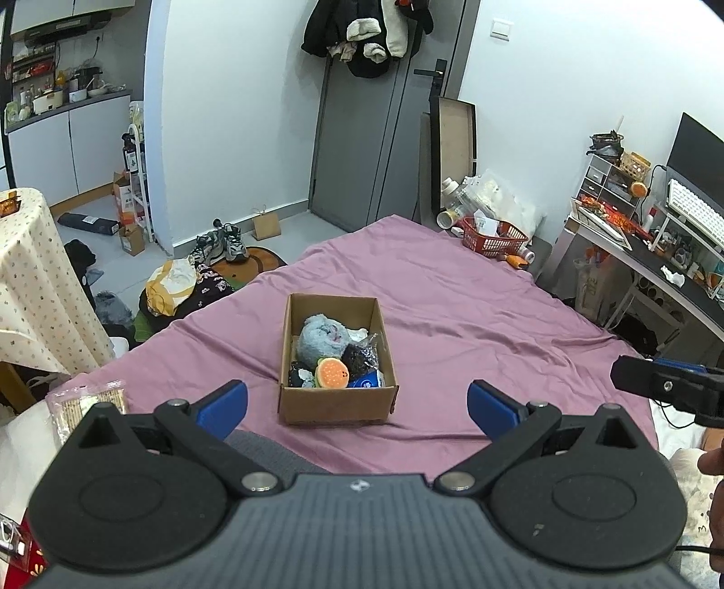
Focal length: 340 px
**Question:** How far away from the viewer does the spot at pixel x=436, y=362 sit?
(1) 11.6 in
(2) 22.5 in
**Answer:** 2

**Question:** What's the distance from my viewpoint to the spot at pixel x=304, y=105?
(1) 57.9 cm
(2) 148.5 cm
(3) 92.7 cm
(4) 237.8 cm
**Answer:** 2

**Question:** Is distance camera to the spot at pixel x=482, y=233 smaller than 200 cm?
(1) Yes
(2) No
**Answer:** 1

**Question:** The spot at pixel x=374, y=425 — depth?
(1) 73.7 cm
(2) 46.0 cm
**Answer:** 2

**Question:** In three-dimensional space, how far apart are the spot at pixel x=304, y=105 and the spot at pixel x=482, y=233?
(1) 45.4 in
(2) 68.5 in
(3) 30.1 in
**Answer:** 1

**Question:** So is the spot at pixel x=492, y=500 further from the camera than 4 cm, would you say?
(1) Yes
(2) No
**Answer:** 1

